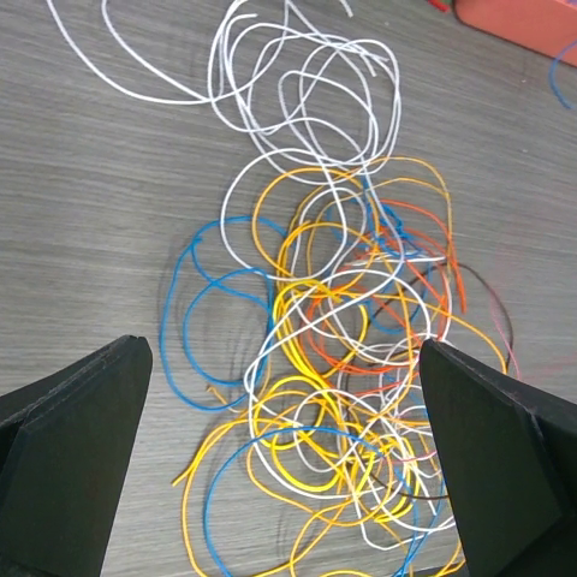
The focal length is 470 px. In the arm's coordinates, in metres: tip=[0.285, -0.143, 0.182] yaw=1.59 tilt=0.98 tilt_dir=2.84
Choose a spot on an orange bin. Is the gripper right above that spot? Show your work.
Orange bin: at (540, 24)
Where the gripper would land: (173, 328)
Offset right in the image ≈ 0.285 m
Offset up in the image ≈ 0.245 m
Image right, in the arm's axes = (cos(yaw), sin(yaw)) = (cos(1.59), sin(1.59)) = (-0.019, 1.000)
Image up, in the arm's axes = (-sin(yaw), cos(yaw)) = (-1.000, -0.019)
Move = offset right * image right + offset up * image up = 0.285 * (-0.019, 1.000) + 0.245 * (-1.000, -0.019) = (-0.250, 0.280) m
Goal = tip + move = (0.285, -0.143) + (-0.250, 0.280) = (0.035, 0.137) m
Distance to move = sqrt((-0.250)^2 + 0.280^2) = 0.375 m
Lined up (within 0.02 m)? 0.375 >= 0.02, so no
